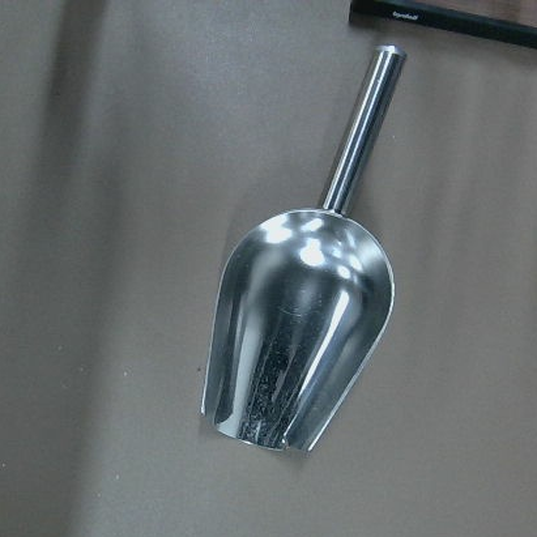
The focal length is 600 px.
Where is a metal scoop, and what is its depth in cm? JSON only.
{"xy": [303, 307], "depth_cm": 35.5}
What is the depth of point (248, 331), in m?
0.355
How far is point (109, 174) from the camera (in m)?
0.376
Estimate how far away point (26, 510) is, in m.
0.373
